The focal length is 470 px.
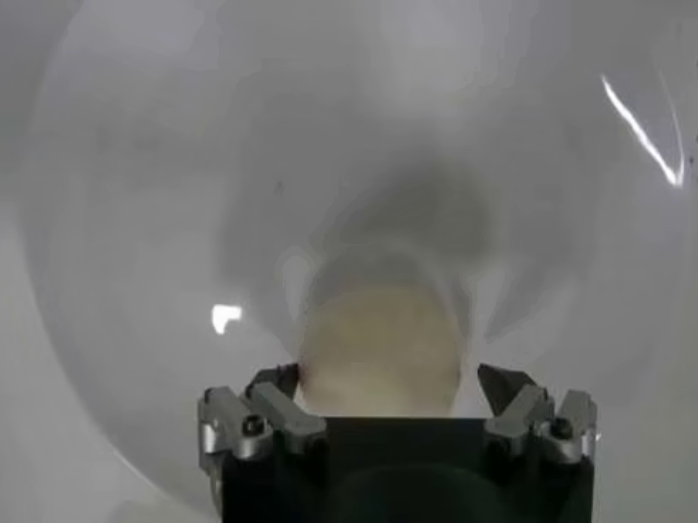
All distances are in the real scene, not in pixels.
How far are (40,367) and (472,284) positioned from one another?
0.728 ft

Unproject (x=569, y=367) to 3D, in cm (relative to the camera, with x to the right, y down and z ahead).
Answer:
(12.2, 5.8, 25.4)

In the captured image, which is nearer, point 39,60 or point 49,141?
point 49,141

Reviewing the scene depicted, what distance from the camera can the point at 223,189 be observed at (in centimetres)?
23.4

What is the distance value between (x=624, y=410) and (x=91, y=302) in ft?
0.948

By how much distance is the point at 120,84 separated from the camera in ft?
0.702

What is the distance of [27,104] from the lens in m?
0.229

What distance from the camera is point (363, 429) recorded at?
0.161m

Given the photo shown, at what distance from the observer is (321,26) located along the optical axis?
8.95 inches

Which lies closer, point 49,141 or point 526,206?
point 49,141

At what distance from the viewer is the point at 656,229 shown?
24.2 cm

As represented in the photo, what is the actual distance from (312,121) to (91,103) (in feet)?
0.319

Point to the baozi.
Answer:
[378, 343]

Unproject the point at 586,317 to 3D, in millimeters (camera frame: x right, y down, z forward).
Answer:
(130, 31, 252)

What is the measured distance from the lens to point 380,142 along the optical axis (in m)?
0.239

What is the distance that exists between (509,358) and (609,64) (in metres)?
0.159

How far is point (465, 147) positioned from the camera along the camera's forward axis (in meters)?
0.242

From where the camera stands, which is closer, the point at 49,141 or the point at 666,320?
the point at 49,141
